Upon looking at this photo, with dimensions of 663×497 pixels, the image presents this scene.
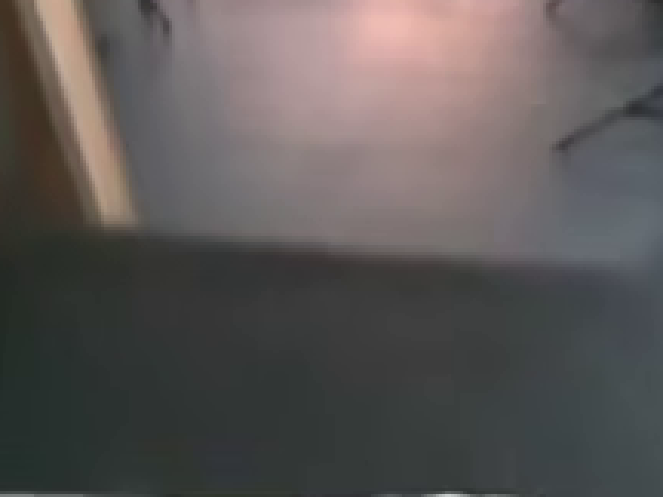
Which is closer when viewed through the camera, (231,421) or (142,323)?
(231,421)

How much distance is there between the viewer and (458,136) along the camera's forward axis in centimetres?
247.5

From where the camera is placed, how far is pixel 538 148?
93.67 inches

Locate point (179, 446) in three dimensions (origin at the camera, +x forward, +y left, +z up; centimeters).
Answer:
(38.8, 5.7, -7.6)

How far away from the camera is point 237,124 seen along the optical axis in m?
2.673

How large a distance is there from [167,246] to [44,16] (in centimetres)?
62.5

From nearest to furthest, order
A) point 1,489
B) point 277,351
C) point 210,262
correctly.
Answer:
point 1,489
point 277,351
point 210,262

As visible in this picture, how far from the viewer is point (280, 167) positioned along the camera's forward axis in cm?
243.6

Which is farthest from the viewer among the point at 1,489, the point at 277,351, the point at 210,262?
the point at 210,262

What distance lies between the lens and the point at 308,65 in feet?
9.763

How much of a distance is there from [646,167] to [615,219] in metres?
0.257

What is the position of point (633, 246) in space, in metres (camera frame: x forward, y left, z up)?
(1.948, -0.598, 0.002)

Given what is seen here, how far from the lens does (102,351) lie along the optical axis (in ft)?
1.465

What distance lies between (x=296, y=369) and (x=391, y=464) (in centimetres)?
7.1

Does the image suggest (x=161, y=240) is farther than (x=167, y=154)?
No

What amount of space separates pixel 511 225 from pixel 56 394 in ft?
5.661

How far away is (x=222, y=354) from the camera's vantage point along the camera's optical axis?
435mm

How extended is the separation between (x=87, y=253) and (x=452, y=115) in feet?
7.020

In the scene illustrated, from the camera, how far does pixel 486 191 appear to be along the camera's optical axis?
7.294 feet

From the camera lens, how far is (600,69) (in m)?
2.779

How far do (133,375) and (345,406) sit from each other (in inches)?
3.67

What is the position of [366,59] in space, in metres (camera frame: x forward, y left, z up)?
(2.985, -0.111, 0.545)
